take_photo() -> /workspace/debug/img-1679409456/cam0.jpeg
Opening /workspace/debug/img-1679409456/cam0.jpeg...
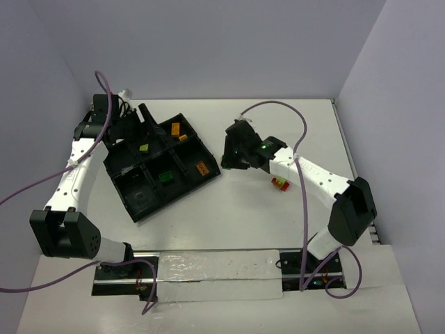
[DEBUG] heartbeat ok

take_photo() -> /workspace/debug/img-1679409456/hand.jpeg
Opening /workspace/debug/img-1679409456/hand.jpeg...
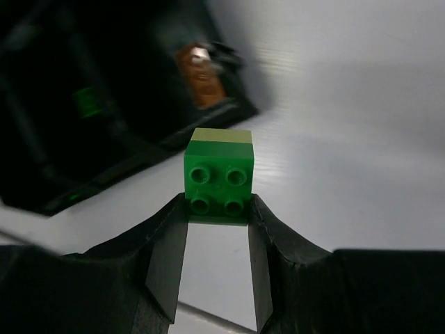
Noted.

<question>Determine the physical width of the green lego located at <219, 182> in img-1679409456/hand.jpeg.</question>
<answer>1.3in</answer>
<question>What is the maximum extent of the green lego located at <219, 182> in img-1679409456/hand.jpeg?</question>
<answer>1.9in</answer>
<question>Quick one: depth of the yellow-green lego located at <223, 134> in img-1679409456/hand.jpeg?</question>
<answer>5.9in</answer>
